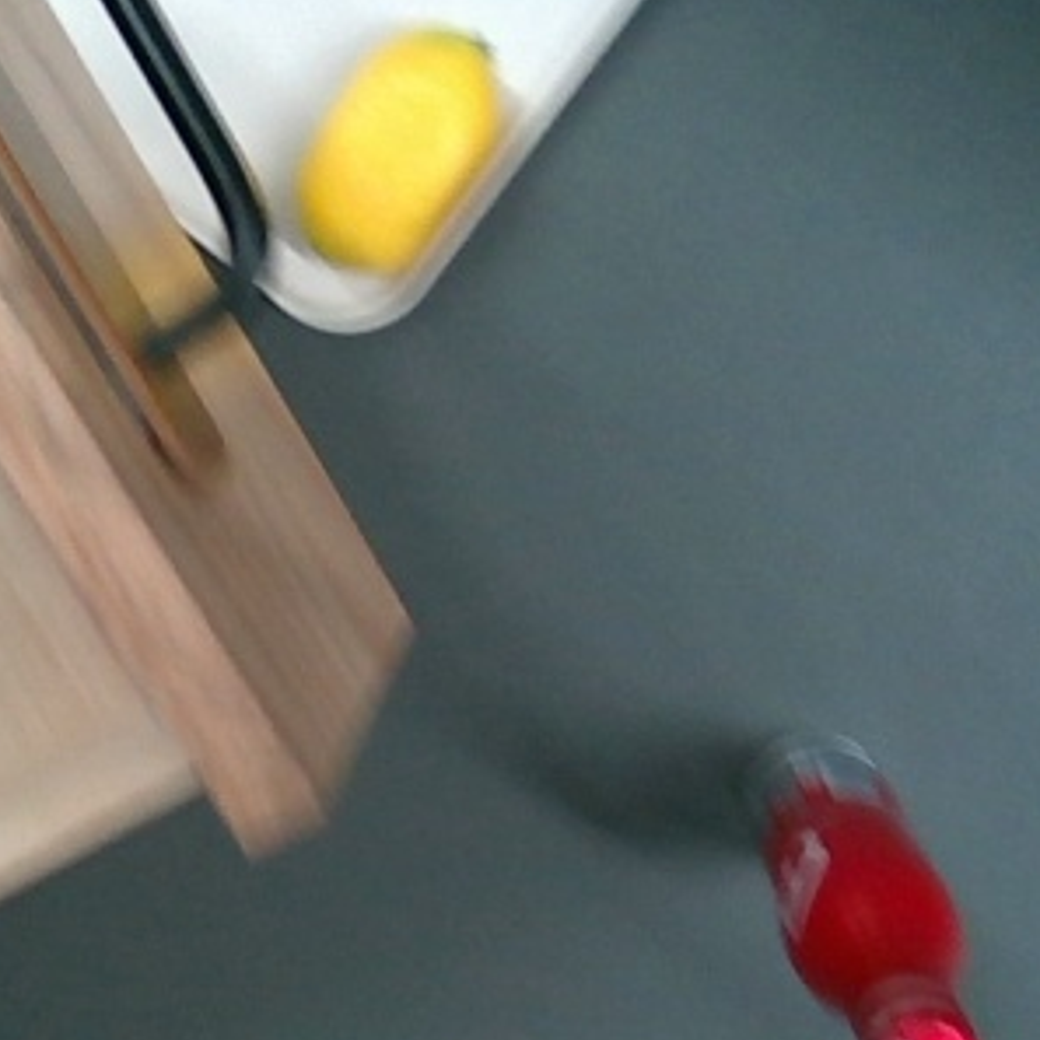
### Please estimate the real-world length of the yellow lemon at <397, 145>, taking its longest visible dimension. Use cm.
8.1 centimeters

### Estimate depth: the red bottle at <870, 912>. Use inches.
15.6 inches

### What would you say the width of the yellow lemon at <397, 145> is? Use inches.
2.0 inches

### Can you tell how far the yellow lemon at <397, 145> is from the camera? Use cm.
42.1 centimeters

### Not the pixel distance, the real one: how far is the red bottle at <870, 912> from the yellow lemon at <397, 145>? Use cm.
27.5 centimeters

